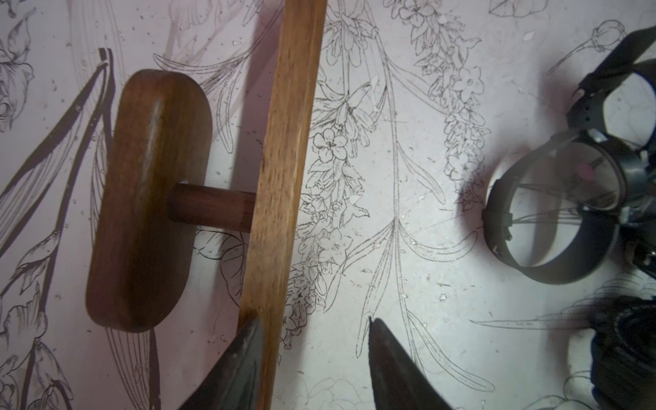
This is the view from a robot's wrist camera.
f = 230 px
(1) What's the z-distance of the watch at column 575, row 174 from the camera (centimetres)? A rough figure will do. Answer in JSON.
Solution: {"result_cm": 13}
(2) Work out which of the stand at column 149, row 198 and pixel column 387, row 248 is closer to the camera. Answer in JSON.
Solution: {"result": "stand at column 149, row 198"}
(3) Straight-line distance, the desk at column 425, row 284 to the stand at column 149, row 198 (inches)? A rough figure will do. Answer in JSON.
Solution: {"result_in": 6}
